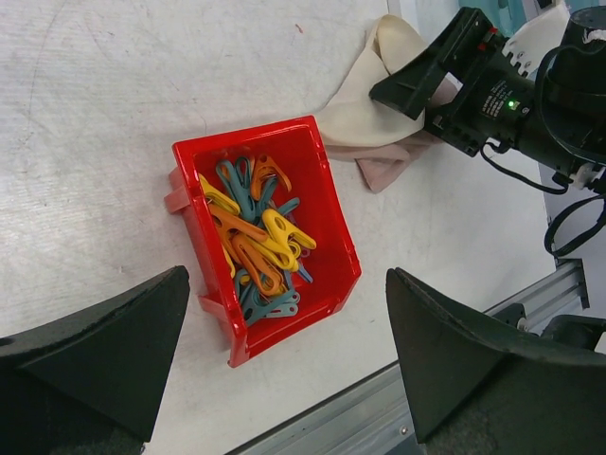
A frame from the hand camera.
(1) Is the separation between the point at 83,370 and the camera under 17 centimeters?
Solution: Yes
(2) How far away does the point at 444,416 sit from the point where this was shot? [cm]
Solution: 9 centimeters
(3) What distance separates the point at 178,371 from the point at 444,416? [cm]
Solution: 28 centimeters
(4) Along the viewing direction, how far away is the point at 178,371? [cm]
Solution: 32 centimeters
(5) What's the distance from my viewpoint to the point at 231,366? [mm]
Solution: 308 millimeters
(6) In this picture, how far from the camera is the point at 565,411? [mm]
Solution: 53 millimeters
